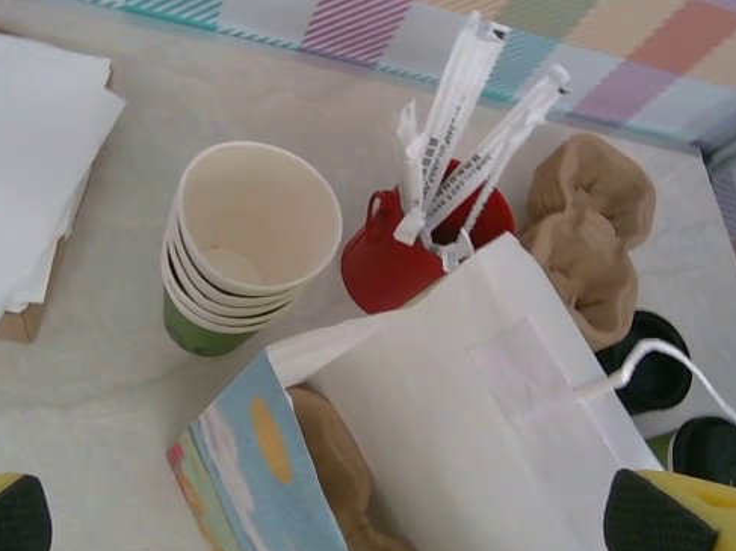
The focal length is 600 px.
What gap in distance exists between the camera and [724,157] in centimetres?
83.6

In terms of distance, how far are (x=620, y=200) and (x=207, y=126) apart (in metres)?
0.399

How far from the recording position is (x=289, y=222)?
35.9 centimetres

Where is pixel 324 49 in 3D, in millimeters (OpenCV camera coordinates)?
(-47, -238, 623)

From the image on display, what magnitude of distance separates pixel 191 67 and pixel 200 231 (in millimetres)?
241

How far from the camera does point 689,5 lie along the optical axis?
62.2 cm

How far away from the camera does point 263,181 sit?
0.340 meters

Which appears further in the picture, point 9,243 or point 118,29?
point 118,29

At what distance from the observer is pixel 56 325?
1.312 feet

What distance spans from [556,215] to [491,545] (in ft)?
0.996

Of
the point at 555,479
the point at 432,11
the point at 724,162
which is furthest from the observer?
the point at 724,162

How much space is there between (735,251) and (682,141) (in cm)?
16.3

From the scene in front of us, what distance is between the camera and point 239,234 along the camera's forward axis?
387 mm

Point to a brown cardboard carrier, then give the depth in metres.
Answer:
(354, 497), 0.390 metres

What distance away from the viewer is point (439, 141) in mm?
432

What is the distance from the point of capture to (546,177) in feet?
1.851

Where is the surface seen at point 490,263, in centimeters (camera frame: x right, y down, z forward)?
(4.7, -0.5, 23.4)

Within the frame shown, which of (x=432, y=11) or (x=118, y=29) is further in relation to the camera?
(x=432, y=11)
